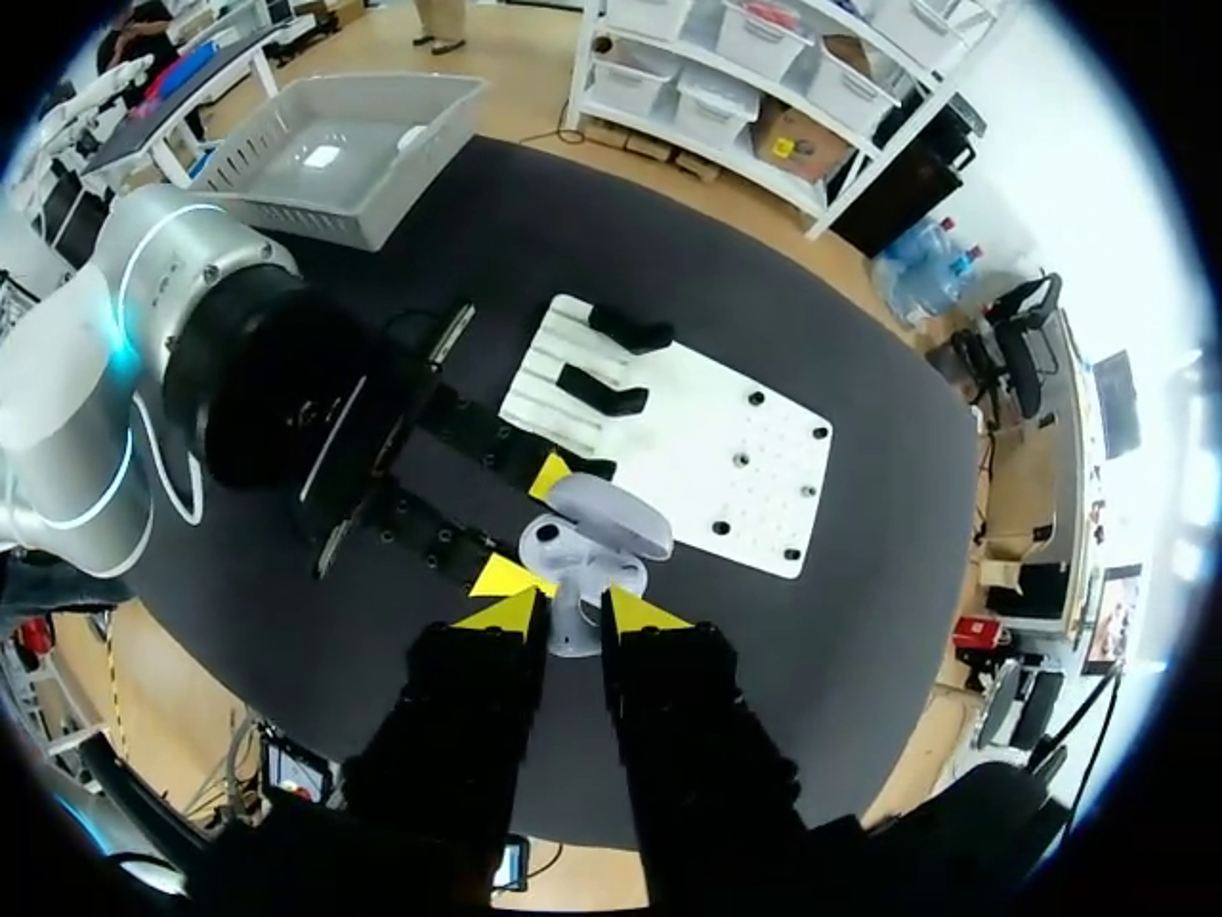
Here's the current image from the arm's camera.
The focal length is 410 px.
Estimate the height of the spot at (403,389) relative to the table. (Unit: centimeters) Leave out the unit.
16.8
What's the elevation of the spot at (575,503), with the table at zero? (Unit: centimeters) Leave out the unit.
17.3
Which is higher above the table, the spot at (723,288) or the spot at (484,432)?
spot at (484,432)
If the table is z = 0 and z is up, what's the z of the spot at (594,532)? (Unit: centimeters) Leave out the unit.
16.8
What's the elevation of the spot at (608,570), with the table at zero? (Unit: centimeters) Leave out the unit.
16.6
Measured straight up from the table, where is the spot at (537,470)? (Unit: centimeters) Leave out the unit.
16.2
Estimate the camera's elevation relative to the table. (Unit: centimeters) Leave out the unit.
31.1
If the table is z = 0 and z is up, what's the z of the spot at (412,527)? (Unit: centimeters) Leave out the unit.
15.6
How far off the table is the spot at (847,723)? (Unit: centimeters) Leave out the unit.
0.0
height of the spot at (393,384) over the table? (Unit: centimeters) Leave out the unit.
16.9
